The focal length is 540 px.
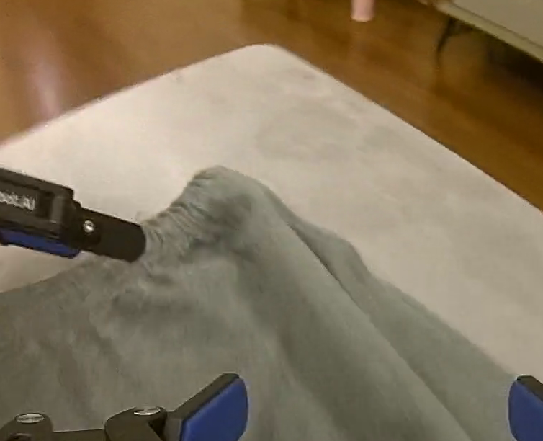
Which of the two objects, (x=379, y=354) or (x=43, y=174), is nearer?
(x=379, y=354)

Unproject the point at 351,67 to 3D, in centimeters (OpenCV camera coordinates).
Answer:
(21.0, -43.1, 146.1)

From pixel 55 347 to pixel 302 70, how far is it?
11.84 inches

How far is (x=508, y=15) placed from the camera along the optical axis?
4.124ft

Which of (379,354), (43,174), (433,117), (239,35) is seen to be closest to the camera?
(379,354)

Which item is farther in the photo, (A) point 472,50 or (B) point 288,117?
(A) point 472,50

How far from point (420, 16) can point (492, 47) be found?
0.294 metres

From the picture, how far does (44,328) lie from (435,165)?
0.257 meters

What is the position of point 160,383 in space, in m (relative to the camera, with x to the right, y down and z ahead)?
(-0.050, 0.068, 0.222)

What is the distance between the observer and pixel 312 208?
0.315 meters

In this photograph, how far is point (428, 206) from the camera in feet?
1.025

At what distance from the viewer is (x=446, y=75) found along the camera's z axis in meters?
1.431

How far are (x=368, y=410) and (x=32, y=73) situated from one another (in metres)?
1.709

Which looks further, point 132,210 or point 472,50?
point 472,50

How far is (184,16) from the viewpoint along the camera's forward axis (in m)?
1.804

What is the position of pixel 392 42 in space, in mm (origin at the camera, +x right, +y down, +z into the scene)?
(353, -556, 1583)

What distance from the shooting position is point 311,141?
1.206ft

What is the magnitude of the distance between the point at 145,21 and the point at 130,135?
159.2cm

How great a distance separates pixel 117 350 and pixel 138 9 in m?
1.920

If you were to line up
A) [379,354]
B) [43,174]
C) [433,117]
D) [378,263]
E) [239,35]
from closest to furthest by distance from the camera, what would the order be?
[379,354] → [378,263] → [43,174] → [433,117] → [239,35]

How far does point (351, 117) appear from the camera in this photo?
38.9cm

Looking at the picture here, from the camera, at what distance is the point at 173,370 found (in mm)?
228

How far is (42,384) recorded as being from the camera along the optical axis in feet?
0.773
